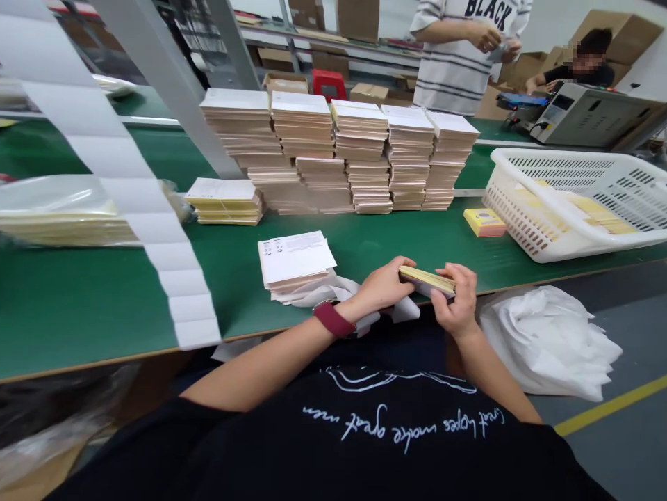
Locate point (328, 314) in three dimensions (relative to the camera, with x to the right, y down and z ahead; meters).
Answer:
(-0.004, 0.103, 0.286)

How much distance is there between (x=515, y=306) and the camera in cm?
35.1

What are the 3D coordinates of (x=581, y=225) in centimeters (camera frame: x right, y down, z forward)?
(37.3, -5.3, 23.3)

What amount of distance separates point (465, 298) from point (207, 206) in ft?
1.493

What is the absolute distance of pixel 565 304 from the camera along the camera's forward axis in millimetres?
321

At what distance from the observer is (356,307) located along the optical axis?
0.919ft

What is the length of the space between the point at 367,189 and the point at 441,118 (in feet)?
0.666

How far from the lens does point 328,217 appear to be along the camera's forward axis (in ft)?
1.660

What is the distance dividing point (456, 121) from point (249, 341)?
0.596 meters

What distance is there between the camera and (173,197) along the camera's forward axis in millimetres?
478

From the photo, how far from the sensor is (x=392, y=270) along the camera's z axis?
0.310m

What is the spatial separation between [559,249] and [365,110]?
1.517 ft

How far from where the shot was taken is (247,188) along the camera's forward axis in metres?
0.456

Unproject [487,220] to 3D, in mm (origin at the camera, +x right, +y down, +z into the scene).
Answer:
(343, -91, 421)

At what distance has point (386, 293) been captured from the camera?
281 millimetres

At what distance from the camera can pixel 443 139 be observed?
318 millimetres
